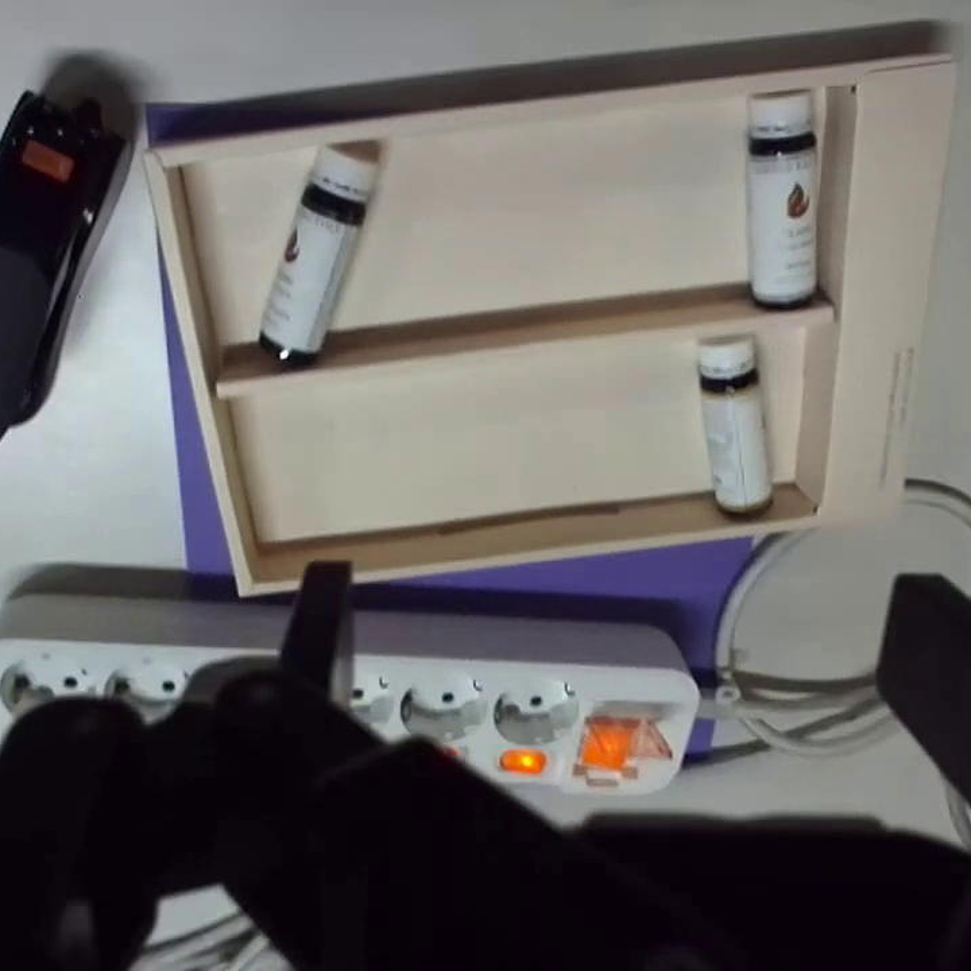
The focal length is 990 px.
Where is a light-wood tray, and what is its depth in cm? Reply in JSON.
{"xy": [483, 433], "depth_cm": 42.6}
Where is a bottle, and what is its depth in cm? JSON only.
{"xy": [345, 163], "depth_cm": 35.1}
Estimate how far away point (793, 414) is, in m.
0.430
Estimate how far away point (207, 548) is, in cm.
43.7
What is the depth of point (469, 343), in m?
0.393
